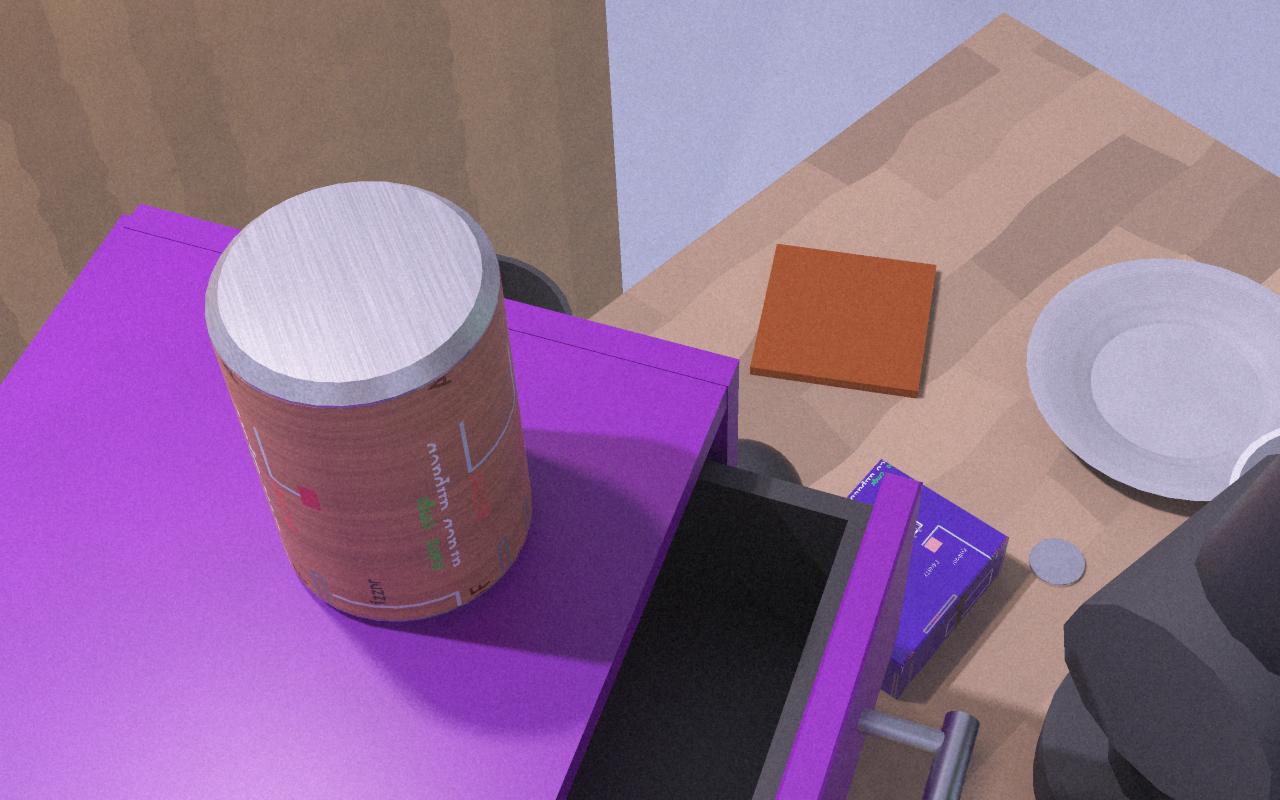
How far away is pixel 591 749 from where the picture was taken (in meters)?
0.604

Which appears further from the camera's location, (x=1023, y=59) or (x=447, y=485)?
(x=1023, y=59)

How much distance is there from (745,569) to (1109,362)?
0.309m

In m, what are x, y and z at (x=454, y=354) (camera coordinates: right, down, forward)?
(-0.045, -0.011, 0.434)

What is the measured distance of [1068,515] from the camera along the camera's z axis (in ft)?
2.627

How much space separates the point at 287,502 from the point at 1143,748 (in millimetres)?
319

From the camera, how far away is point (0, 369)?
1121 millimetres

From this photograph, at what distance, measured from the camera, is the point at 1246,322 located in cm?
85.0

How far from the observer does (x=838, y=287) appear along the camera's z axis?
0.878m

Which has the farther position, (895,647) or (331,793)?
(895,647)

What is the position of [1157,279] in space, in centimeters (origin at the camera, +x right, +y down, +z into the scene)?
(24.9, -5.8, 86.4)

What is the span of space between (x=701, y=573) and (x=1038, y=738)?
189mm

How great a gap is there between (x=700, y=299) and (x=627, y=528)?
36.5 cm

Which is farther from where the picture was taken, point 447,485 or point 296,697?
point 296,697

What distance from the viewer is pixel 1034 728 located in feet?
2.423

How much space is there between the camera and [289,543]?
0.500 meters

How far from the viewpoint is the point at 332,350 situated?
43.3 centimetres
